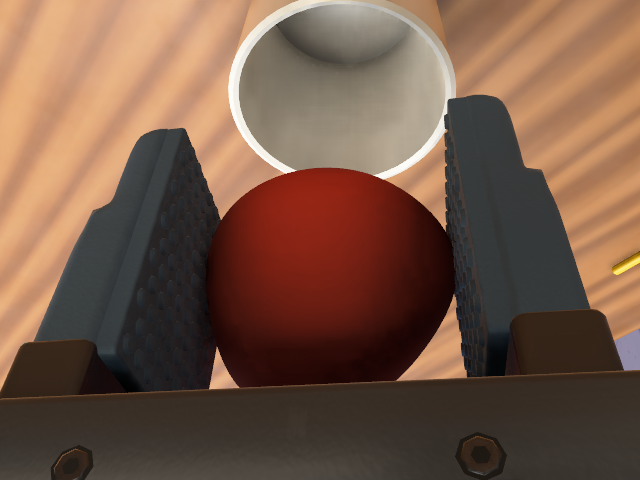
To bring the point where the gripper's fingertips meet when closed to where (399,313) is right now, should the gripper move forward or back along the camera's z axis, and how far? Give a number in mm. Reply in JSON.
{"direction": "back", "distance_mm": 24}

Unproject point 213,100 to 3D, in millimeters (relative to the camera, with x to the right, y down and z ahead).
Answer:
(-48, -63, 276)

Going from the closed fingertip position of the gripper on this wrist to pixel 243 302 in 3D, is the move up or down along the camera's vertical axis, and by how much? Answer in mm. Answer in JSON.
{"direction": "down", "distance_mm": 23}

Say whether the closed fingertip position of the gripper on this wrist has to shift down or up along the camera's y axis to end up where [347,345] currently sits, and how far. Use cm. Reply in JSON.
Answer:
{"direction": "down", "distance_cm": 3.0}

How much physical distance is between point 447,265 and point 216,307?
4.4cm

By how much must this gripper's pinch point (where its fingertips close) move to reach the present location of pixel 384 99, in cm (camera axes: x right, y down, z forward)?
(2.3, -4.1, 9.8)

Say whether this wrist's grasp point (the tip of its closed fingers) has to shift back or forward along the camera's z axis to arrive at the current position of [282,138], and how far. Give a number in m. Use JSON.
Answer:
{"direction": "forward", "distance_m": 0.080}

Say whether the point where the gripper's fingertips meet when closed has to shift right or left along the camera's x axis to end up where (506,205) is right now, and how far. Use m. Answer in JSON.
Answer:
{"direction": "right", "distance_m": 0.026}

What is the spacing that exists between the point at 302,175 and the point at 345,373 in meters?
0.038

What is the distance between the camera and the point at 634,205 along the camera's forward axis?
313 mm

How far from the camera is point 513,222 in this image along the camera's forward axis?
0.089 metres

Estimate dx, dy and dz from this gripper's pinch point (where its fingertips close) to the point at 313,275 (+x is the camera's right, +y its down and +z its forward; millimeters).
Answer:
(-3, 18, -26)

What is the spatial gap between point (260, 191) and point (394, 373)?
4.3 centimetres

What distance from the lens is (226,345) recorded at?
113mm

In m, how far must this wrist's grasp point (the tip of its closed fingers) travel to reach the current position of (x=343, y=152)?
0.088

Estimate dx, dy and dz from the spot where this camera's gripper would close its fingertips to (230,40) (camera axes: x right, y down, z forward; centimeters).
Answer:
(-3.8, -7.1, 12.3)

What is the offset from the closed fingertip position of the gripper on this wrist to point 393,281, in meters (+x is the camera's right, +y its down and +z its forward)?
(0.011, 0.019, -0.024)

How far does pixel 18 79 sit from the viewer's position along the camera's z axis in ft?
0.891

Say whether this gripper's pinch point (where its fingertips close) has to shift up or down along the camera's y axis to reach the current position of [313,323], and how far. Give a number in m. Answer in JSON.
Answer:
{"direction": "down", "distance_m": 0.026}

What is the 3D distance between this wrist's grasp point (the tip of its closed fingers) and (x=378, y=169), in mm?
79
